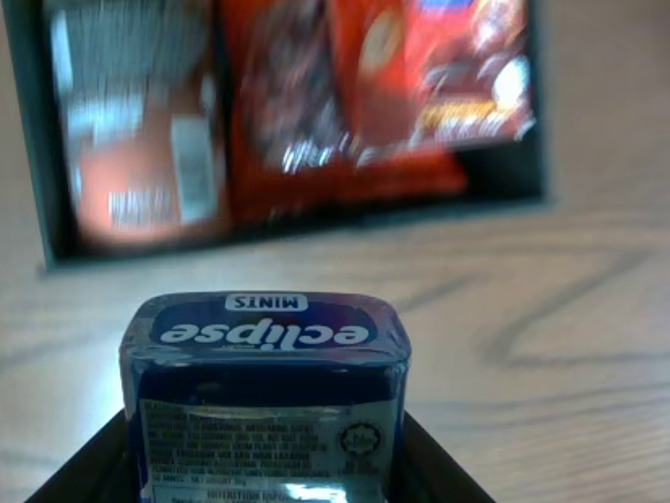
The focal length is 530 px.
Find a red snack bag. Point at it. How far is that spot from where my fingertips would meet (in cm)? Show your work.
Where the fingertips would meet: at (252, 436), depth ~ 9.5 cm
Red snack bag: at (425, 12), depth ~ 18.3 cm
Ahead = object depth - fingertip depth = 18.3 - 9.5 = 8.8 cm
Right of the fingertips ~ 6.0 cm
Down from the fingertips ~ -11.7 cm
Total distance = sqrt(ahead**2 + right**2 + down**2) = sqrt(8.8**2 + 6.0**2 + (-11.7)**2) = 15.8 cm
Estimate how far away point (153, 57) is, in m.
0.19
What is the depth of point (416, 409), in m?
0.30
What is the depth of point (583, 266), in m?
0.30
